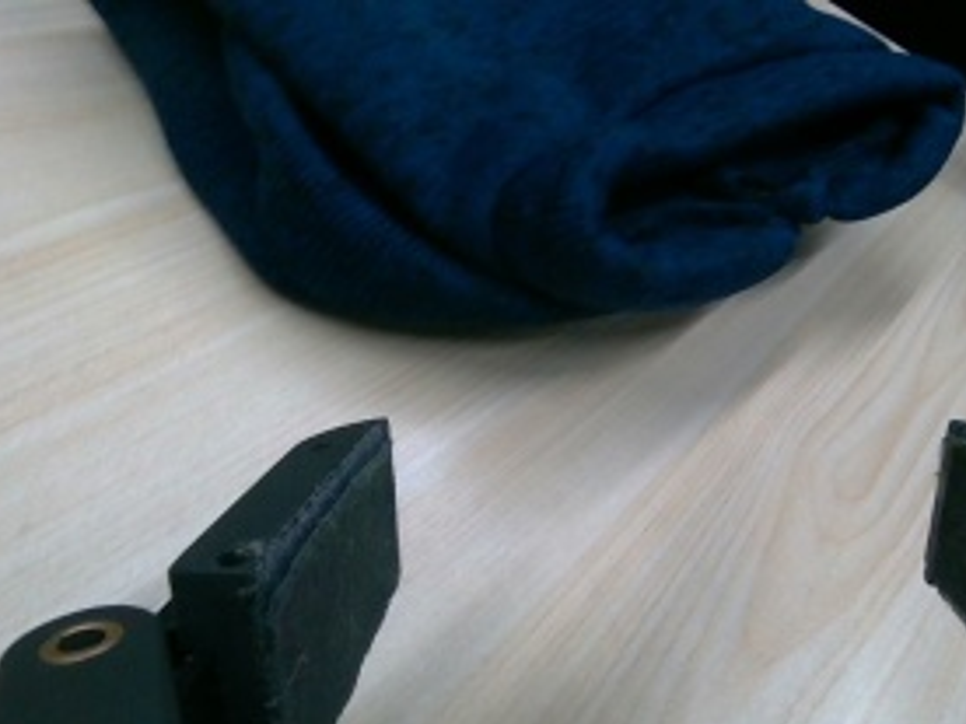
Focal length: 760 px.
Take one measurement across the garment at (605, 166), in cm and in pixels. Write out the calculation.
Actual size: about 18.9 cm
Edges: (180, 166), (939, 166)
Size in pixels = 939 - 180 = 759 px
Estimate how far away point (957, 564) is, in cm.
8.8
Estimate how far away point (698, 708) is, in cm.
13.3
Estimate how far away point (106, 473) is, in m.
0.125
